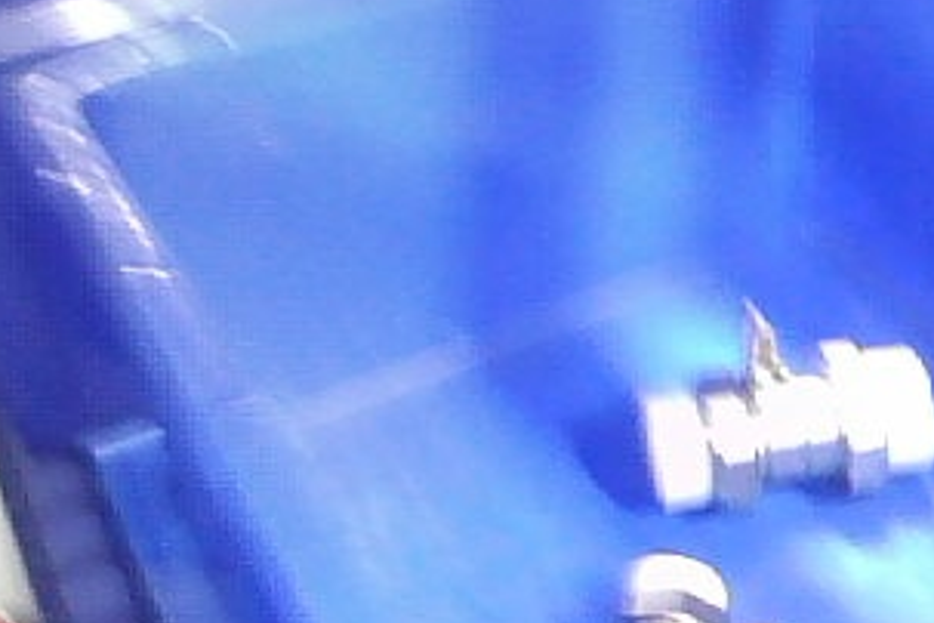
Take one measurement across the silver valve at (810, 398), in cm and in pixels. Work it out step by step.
Physical size ≈ 9.8 cm
Edges: (641, 416), (932, 386)
Apparent size = √((932 − 641)² + (416 − 386)²) = 293 px
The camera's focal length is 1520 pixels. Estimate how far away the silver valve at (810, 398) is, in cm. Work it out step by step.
Distance = focal length × physical size ÷ apparent size = 1520 × 9.8 ÷ 293 = 50.8 cm
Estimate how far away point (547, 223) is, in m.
0.583
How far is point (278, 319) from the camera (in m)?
0.542
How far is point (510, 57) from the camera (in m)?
0.552
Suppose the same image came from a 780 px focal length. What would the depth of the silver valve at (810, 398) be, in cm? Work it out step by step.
Distance = focal length × physical size ÷ apparent size = 780 × 9.8 ÷ 293 = 26.1 cm
